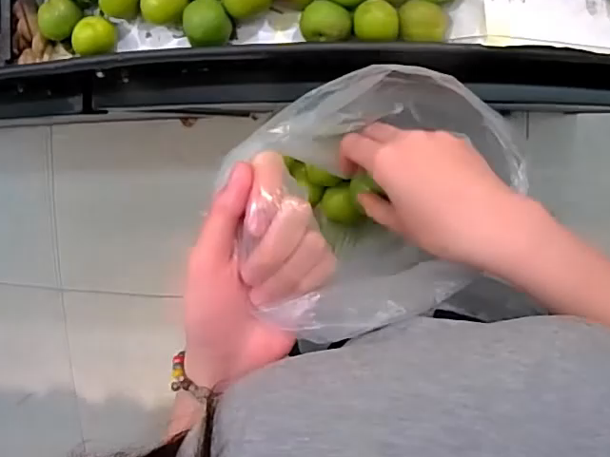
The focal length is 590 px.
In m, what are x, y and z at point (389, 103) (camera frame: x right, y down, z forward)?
(0.058, -0.085, 0.391)

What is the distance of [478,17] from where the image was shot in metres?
0.390

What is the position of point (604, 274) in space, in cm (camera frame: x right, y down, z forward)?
(17.5, 2.9, 31.1)

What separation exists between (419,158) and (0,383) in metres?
1.758

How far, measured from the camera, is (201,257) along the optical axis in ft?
0.918

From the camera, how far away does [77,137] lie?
4.868 ft

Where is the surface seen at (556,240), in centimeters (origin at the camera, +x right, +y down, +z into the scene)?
(14.4, 0.8, 31.7)

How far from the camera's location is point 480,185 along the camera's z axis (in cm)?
33.3

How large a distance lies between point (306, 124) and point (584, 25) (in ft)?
0.774

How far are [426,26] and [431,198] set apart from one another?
0.483 feet

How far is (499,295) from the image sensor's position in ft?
1.328

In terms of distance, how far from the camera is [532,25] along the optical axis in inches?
15.17

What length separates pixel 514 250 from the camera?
0.320 meters

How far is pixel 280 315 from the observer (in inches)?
11.45

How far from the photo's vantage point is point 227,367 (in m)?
0.299
